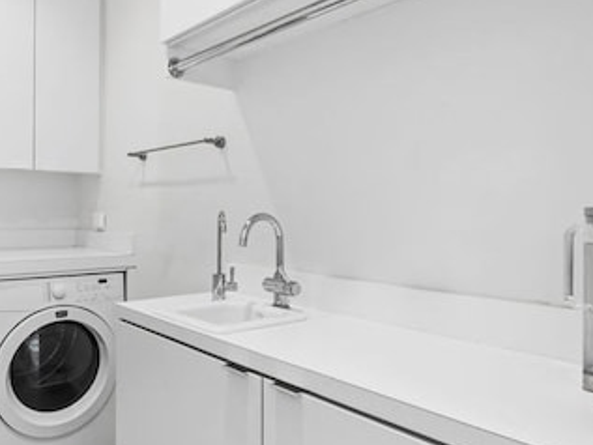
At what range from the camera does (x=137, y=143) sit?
2629 mm

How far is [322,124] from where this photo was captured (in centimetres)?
173

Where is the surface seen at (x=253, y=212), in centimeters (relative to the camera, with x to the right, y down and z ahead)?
(-17, -4, 198)

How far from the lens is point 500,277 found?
134cm

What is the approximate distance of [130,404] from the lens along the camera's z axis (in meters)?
1.55

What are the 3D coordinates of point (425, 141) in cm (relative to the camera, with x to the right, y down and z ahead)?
(33, -22, 147)

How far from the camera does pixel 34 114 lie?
8.54 feet

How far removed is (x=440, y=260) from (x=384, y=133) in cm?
39

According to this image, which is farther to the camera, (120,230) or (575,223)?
(120,230)

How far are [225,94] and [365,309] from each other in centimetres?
102

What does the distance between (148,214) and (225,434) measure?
1540mm

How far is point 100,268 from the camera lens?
241 cm

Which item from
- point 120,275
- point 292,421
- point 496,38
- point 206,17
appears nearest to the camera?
point 292,421

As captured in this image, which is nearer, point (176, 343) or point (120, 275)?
point (176, 343)

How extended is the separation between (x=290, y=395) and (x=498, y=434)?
0.41 m

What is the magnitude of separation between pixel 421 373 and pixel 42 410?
6.20 feet

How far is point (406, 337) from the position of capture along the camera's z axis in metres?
1.42

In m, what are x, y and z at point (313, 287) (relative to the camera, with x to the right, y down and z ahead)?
(0.04, 0.21, 1.75)

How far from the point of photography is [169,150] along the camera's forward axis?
2.41 meters

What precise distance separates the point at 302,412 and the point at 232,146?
4.03ft

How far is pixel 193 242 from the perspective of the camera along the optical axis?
89.2 inches

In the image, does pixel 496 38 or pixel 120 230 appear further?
pixel 120 230

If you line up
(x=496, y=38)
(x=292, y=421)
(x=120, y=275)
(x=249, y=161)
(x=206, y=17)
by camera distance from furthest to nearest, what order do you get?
(x=120, y=275) → (x=249, y=161) → (x=206, y=17) → (x=496, y=38) → (x=292, y=421)
